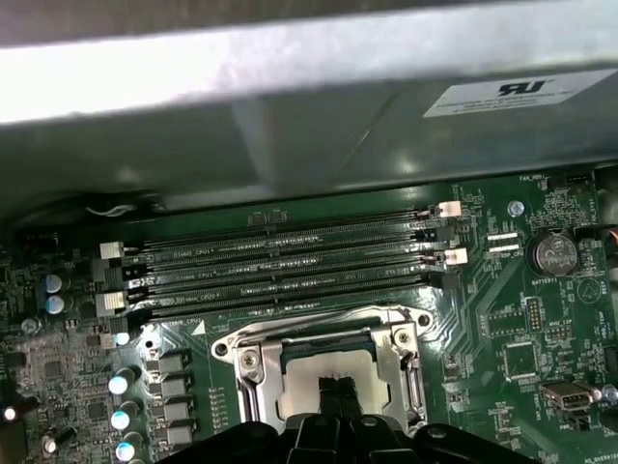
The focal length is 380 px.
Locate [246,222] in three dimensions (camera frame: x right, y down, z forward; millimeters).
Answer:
(-28, -7, 174)

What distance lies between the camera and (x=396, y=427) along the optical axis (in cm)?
10.8

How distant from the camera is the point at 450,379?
0.179 m

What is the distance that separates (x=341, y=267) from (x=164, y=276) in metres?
0.079

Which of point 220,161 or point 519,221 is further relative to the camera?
point 519,221

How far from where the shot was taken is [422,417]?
0.173 meters

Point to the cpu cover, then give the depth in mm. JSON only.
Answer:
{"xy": [252, 365], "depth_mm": 168}

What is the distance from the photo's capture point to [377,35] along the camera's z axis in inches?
1.13

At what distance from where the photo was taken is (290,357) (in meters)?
0.170

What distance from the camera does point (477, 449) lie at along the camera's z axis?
9.0 centimetres

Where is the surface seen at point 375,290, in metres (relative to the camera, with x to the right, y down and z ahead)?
(0.031, 0.024, 0.176)

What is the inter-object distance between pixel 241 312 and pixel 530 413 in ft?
0.479

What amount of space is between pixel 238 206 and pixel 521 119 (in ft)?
0.390

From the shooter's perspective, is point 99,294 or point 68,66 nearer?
point 68,66

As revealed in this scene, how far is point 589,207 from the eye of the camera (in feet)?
0.611

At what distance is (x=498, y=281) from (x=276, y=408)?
11.9 centimetres

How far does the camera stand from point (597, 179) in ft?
0.607

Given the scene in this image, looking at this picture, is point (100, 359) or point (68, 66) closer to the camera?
point (68, 66)
